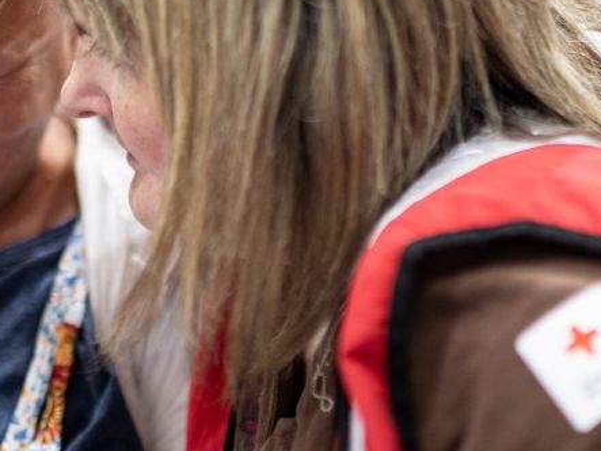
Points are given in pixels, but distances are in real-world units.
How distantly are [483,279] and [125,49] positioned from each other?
39 cm

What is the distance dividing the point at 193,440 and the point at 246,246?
0.38 metres

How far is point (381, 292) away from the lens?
2.59ft

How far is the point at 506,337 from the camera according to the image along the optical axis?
0.76 m

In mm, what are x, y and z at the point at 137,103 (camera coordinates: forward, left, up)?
(1031, 139, 104)

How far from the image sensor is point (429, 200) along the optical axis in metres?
0.83

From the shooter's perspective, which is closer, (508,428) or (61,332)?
(508,428)

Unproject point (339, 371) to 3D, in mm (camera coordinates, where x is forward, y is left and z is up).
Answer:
(838, -27, -100)

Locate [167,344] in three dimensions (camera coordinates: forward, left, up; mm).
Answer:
(1432, 157, -140)

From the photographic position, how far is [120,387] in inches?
55.3

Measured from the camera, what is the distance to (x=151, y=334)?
143 cm

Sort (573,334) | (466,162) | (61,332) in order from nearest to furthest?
1. (573,334)
2. (466,162)
3. (61,332)

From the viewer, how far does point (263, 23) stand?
0.90m

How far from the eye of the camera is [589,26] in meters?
1.13

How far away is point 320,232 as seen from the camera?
0.95m

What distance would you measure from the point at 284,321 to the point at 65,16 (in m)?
0.40

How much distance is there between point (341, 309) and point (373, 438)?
205 millimetres

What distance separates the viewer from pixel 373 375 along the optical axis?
0.79 meters

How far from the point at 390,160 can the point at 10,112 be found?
0.59m

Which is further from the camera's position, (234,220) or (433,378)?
(234,220)

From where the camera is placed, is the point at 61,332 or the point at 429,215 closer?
the point at 429,215

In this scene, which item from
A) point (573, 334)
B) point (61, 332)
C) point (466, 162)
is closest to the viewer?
point (573, 334)

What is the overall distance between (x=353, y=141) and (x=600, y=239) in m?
0.22
